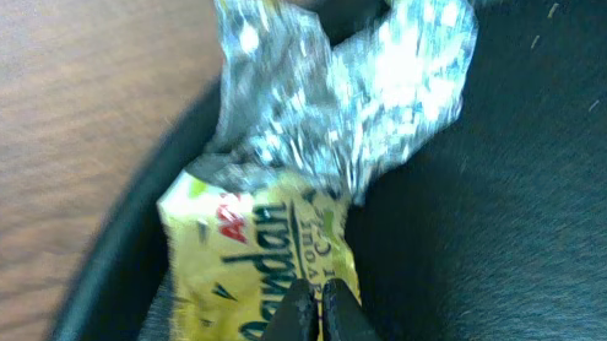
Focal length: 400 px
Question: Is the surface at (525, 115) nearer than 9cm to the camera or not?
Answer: No.

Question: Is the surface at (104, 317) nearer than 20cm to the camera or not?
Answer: Yes.

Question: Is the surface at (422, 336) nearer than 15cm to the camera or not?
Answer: Yes.

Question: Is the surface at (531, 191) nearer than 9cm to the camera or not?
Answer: No.

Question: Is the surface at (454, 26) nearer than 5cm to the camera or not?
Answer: No.

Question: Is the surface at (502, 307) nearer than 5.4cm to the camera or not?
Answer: No.

